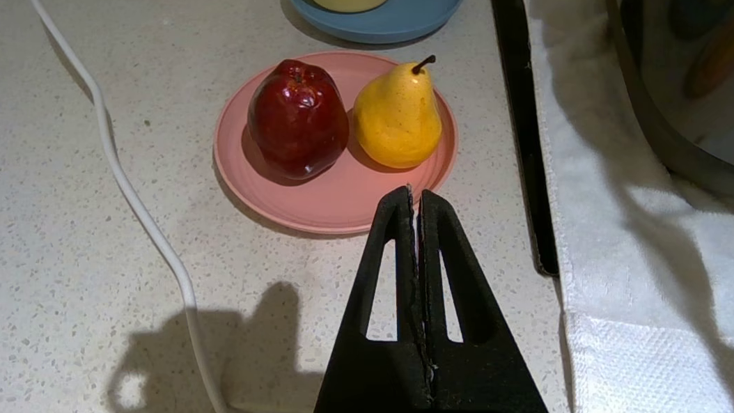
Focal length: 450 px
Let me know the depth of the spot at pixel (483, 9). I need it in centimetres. Around 48.6 centimetres
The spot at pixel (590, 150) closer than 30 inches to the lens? Yes
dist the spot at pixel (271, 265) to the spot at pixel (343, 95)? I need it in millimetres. Around 168 millimetres
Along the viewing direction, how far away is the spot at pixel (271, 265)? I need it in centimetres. Around 30.8 centimetres
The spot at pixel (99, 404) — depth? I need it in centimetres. Around 25.4 centimetres
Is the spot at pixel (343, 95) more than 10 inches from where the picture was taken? Yes
